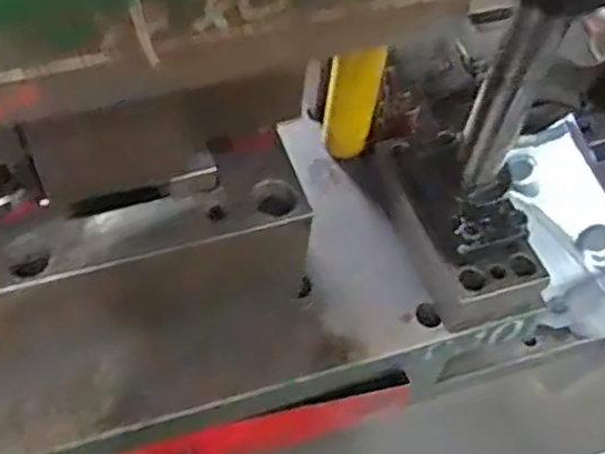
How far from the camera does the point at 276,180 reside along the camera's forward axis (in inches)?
19.43

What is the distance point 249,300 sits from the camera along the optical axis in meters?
0.555

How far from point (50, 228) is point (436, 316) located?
288 millimetres

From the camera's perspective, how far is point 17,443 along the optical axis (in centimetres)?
48.7

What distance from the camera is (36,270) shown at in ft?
1.460

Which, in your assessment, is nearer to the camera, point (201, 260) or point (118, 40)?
point (118, 40)

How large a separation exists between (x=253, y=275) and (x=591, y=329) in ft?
0.997

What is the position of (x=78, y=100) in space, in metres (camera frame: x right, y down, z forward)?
(-0.085, -0.048, 0.272)

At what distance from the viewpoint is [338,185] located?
619 mm

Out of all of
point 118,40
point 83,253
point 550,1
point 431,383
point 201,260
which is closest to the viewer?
point 118,40

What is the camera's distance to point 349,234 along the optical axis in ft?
1.952

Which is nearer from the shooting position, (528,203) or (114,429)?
(114,429)

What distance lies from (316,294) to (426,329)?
0.084 meters

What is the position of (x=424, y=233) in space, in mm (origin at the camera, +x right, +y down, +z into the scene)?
(89, 4, 556)

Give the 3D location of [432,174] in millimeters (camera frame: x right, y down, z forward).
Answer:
(94, -39, 547)

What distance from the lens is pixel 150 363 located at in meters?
0.527

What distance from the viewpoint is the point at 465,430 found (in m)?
0.671

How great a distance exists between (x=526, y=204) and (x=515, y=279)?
17.5 cm

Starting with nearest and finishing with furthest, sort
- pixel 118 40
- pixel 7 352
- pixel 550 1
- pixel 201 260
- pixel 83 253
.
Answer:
pixel 118 40
pixel 550 1
pixel 83 253
pixel 7 352
pixel 201 260

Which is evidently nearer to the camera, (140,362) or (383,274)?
(140,362)

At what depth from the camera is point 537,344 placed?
2.229 ft

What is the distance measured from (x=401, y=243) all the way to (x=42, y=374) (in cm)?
28.7
